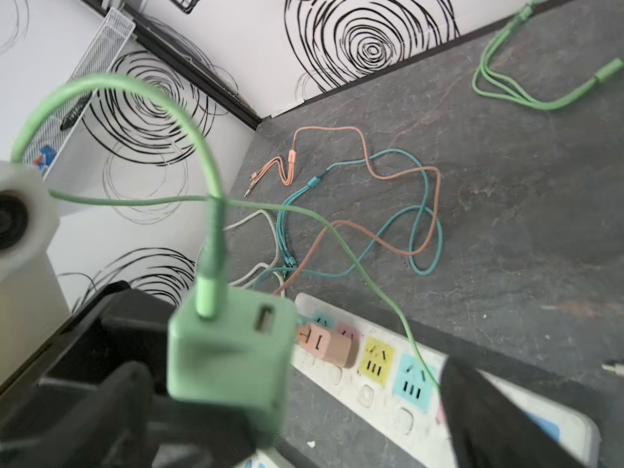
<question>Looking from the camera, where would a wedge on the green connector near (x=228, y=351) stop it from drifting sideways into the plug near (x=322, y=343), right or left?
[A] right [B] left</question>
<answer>A</answer>
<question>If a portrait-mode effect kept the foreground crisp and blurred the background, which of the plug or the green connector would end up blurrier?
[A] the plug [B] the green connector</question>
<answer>A</answer>
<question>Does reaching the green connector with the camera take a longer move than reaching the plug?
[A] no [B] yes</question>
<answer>A</answer>
